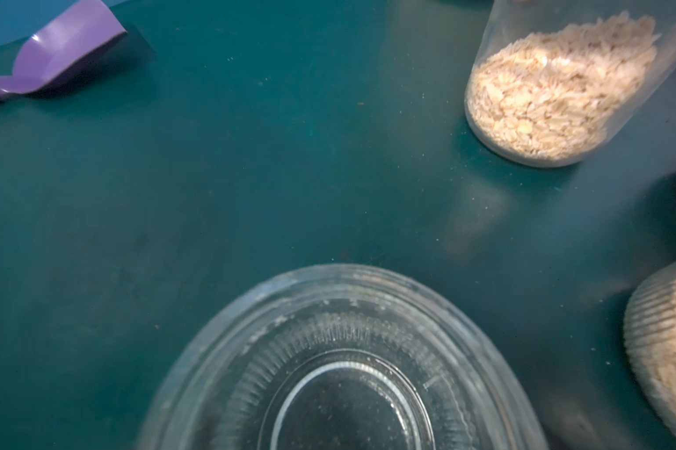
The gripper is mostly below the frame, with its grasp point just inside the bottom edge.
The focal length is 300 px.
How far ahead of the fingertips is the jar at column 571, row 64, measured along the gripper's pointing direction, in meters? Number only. 0.083
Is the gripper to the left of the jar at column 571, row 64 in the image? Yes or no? Yes
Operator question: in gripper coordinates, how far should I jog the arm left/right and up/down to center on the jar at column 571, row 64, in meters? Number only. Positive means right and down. 0.097, -0.096
